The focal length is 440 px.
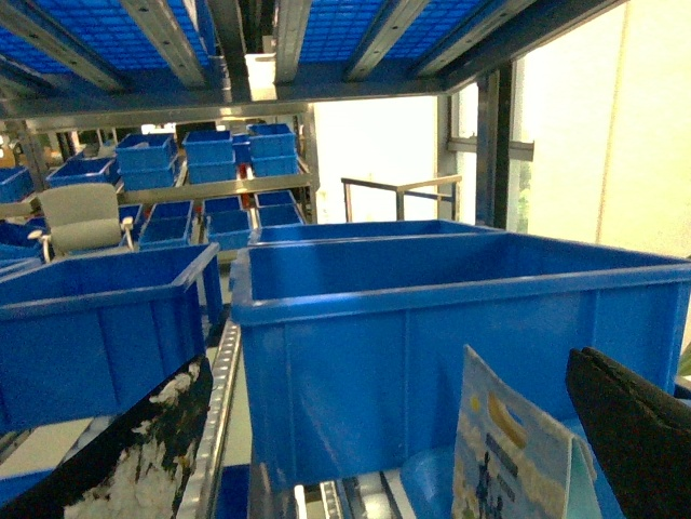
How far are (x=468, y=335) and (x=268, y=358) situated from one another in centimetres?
17.3

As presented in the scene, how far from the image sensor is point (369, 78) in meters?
0.897

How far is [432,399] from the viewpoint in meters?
0.391

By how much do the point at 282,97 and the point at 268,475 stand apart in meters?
0.716

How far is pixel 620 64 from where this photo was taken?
56.45 inches

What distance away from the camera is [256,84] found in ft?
2.807

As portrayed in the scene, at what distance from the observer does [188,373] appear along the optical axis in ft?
0.289

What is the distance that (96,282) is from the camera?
0.889 metres

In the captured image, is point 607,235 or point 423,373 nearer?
point 423,373

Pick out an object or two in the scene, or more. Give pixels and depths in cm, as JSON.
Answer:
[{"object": "bag", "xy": [506, 453], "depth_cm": 25.8}]

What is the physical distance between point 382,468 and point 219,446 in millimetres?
242

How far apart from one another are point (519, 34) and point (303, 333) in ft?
1.949

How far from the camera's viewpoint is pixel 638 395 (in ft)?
0.261

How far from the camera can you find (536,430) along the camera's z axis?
228 mm

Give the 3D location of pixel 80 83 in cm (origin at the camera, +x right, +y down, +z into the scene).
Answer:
(-50.5, -34.2, 79.7)

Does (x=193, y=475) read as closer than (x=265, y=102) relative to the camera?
Yes

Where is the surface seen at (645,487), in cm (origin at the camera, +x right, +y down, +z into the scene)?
(5.3, 4.0, 7.9)

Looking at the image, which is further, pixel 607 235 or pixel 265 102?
pixel 607 235
